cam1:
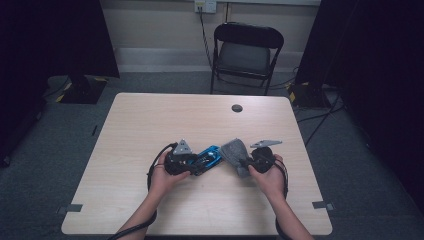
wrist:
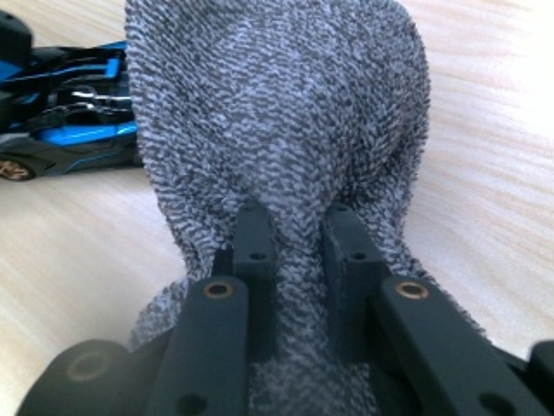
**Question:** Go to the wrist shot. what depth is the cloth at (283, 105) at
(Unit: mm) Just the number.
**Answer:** 95

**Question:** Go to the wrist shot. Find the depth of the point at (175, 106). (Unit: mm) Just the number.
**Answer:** 97

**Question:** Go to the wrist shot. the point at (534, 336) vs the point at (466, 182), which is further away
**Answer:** point at (466, 182)

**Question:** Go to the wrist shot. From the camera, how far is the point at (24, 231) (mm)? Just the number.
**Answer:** 168

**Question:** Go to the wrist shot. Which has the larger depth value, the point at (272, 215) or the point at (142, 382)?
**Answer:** point at (272, 215)

